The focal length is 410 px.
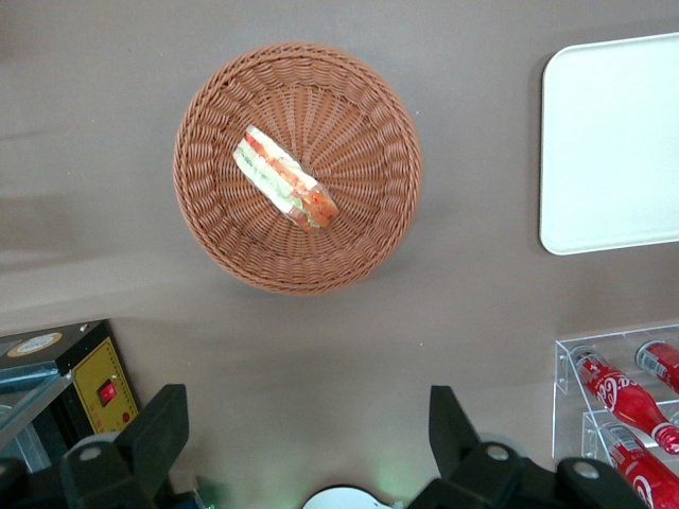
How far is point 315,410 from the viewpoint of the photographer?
64.7cm

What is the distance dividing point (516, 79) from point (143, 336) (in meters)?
0.62

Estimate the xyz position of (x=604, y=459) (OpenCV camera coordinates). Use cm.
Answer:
(36.3, 27.7, 56.7)

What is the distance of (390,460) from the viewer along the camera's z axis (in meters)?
0.68

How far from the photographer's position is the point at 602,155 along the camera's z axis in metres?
0.54

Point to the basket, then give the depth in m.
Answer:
[361,234], 0.549 m

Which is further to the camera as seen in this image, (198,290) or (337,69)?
(198,290)

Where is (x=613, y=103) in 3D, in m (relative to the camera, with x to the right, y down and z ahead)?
(0.346, -0.200, 0.521)

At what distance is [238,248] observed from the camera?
53.6cm

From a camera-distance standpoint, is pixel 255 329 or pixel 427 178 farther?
pixel 255 329

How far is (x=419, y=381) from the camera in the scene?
2.086 feet

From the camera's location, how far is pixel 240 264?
523mm

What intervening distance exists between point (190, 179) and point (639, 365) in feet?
2.31

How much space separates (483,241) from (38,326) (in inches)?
25.50

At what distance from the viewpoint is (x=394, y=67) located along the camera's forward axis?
0.50m

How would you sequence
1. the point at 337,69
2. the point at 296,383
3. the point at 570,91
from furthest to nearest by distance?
1. the point at 296,383
2. the point at 570,91
3. the point at 337,69

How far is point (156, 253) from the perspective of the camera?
56.5cm

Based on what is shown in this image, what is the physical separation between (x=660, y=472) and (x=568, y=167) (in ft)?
1.29
